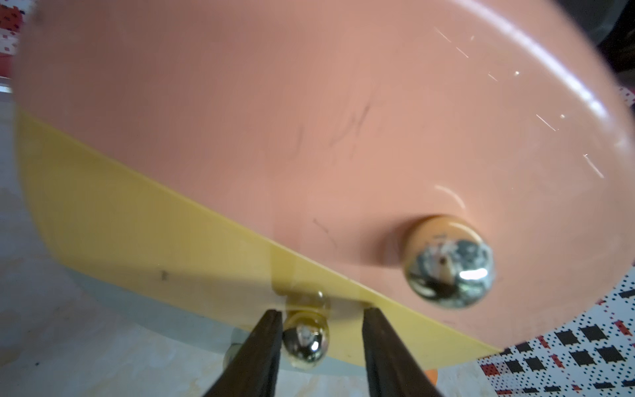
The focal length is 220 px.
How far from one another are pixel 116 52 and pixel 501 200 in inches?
3.53

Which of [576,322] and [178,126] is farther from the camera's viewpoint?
[576,322]

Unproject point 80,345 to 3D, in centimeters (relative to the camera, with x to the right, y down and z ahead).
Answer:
(-16.2, 9.4, 15.0)

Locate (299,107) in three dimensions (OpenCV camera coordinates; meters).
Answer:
(-0.004, -0.017, 0.045)

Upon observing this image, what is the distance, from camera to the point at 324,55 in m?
0.040

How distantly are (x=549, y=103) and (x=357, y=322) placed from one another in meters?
0.099

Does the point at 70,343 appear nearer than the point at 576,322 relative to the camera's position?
Yes

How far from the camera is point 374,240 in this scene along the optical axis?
0.227 ft

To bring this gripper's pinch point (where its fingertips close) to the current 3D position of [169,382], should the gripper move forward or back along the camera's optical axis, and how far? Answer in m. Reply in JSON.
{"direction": "forward", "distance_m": 0.070}

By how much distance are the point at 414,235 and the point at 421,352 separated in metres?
0.100

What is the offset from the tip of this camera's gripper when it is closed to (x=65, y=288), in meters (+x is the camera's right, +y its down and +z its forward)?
(-0.183, 0.012, 0.064)

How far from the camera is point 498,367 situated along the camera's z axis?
0.443m

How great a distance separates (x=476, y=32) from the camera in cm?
3.8

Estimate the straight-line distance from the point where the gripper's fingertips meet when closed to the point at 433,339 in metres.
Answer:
0.061

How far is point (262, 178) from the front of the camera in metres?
0.056

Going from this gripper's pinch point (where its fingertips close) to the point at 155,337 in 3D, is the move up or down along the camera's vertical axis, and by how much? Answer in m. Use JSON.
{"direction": "down", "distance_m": 0.053}

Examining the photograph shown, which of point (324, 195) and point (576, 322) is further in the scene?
point (576, 322)

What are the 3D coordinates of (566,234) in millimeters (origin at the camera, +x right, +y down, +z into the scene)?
(68, 10, 62)

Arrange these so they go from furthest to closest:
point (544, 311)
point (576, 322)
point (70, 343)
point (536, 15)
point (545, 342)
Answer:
point (545, 342) → point (576, 322) → point (70, 343) → point (544, 311) → point (536, 15)

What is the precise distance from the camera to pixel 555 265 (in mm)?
71

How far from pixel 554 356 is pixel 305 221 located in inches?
22.81

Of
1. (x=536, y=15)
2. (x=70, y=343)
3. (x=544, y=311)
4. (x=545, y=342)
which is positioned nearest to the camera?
(x=536, y=15)

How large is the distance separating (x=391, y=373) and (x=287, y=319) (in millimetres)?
50

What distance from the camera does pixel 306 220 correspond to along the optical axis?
6.5 centimetres

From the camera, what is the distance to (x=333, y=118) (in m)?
0.046

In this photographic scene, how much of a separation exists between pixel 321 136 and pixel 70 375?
0.720 feet

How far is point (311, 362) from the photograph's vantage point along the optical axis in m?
0.091
